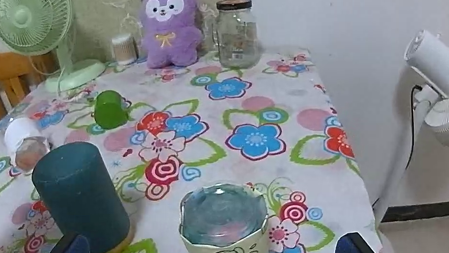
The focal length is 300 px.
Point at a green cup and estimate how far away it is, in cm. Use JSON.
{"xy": [110, 108], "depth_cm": 45.0}
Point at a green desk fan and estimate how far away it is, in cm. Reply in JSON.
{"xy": [31, 13], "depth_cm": 49.7}
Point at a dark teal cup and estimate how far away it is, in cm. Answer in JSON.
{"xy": [81, 200], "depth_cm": 22.3}
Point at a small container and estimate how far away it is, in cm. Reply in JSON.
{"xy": [123, 47], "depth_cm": 70.7}
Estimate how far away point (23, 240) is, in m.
0.289
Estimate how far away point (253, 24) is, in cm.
56.9
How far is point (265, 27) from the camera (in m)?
0.685
